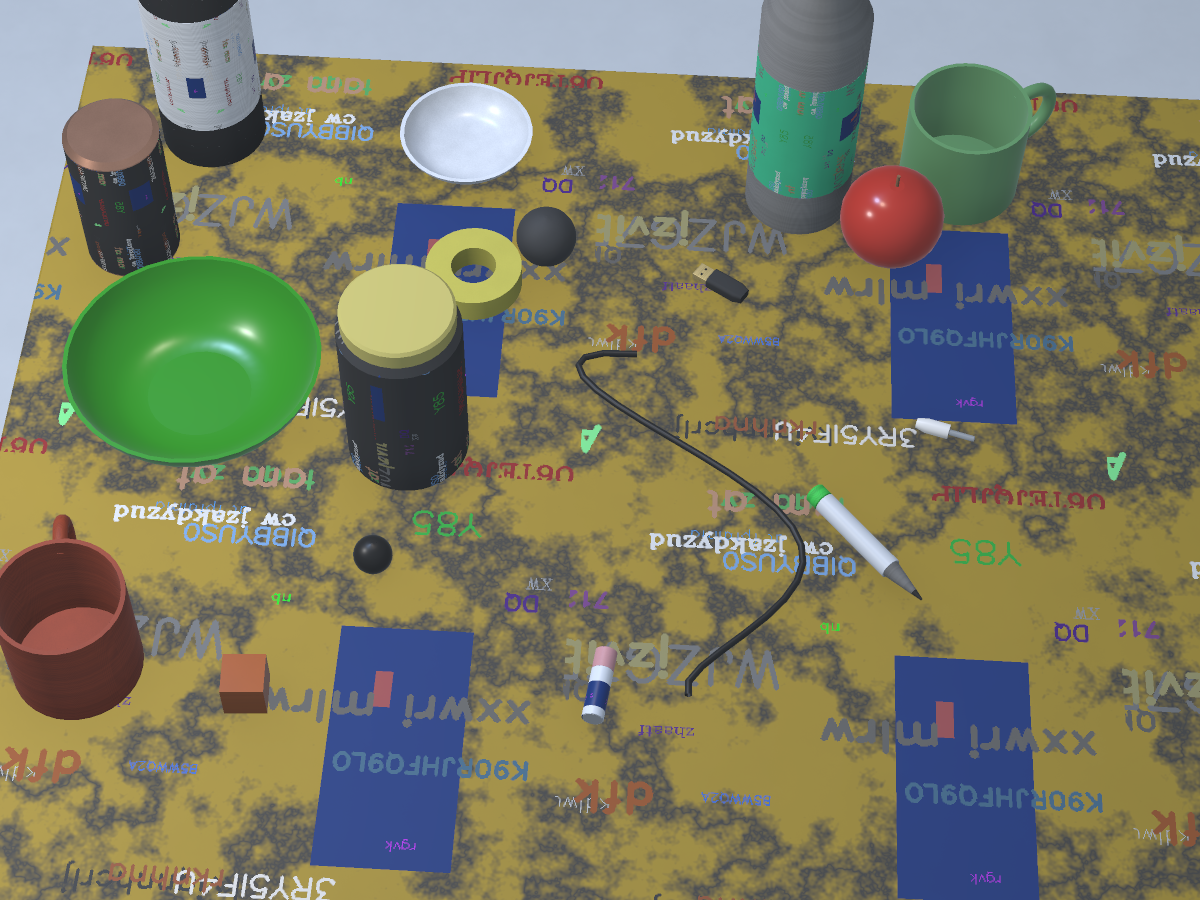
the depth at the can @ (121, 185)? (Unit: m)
1.71
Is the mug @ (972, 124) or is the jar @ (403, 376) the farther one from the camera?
mug
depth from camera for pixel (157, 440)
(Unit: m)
1.71
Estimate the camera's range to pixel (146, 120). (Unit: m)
1.72
